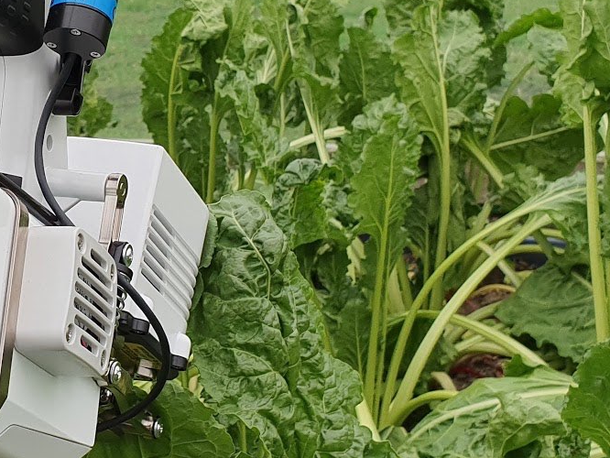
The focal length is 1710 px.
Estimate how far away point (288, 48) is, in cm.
114.7
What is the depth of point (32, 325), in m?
0.54
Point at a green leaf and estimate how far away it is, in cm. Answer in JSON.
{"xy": [286, 387], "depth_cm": 74.0}
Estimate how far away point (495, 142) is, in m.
1.14
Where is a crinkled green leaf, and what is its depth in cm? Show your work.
Location: (378, 201)
Edge pixels: (372, 369), (389, 97)
Span in the image = sqrt((389 - 372)^2 + (369 - 97)^2) = 273 px
Actual span: about 15.3 cm
Distance = focal length * actual span / span in the image = 1710 * 15.3 / 273 = 95.8 cm
